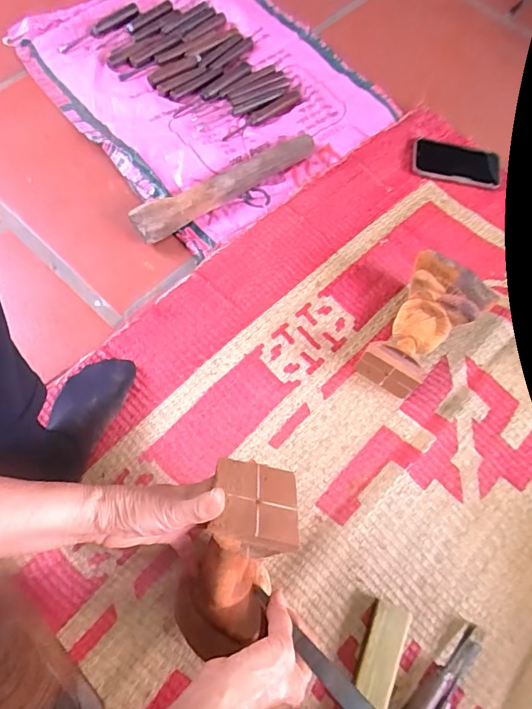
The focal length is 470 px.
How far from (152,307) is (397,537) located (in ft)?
1.451

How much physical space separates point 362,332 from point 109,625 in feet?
1.560

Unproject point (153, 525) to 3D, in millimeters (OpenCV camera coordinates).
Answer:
(-90, 137, 374)

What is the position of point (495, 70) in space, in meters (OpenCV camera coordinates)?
(0.388, -0.481, 0.787)

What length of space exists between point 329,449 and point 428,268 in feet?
0.879

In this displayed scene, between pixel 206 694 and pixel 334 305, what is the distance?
0.472 m

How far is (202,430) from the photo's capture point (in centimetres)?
60.4

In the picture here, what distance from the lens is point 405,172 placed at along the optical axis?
0.759 metres

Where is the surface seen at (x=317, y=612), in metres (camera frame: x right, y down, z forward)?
(0.058, 0.293, 0.526)

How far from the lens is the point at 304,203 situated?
72.9cm

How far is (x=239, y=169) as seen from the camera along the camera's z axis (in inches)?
28.15

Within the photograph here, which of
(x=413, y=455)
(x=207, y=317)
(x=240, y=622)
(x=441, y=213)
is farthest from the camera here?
(x=441, y=213)

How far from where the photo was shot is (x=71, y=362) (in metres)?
0.631

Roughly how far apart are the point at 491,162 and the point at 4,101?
82.6 cm

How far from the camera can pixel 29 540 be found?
1.148 ft

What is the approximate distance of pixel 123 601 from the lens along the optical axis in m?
0.527

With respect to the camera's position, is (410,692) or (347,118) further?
(347,118)

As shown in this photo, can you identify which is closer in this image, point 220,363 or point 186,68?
point 220,363

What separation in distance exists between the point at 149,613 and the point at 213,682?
18.3cm

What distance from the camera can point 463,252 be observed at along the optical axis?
0.710m

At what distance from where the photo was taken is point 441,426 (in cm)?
61.4

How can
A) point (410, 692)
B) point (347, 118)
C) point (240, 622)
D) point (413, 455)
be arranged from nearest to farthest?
point (240, 622) → point (410, 692) → point (413, 455) → point (347, 118)
